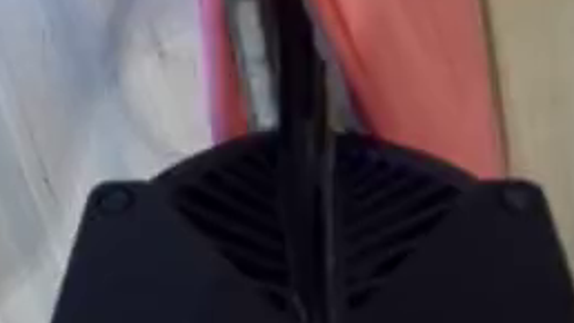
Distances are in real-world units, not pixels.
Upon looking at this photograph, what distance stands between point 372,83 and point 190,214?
66 mm

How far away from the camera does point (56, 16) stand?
30.1 cm

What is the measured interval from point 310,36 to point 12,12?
0.153 meters

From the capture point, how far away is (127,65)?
0.303 m

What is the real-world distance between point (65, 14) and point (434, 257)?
19.6 centimetres

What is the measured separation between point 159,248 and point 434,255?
0.053m

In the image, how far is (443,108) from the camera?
0.698 feet

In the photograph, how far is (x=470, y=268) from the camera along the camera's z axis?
15.1 cm

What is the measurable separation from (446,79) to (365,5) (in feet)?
0.108

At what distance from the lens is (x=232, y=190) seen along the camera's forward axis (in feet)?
0.567

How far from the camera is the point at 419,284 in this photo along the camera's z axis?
0.487 feet

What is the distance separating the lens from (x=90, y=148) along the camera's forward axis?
0.321m

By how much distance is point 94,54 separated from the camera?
0.304 meters

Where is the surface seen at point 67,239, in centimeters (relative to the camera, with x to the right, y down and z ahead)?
(-8.9, 3.1, 34.0)

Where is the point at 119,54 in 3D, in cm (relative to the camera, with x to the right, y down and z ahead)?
(-6.2, -4.0, 30.2)

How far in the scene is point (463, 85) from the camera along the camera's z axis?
21.6cm

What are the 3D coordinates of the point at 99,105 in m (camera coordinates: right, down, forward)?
(-0.072, -0.022, 0.312)
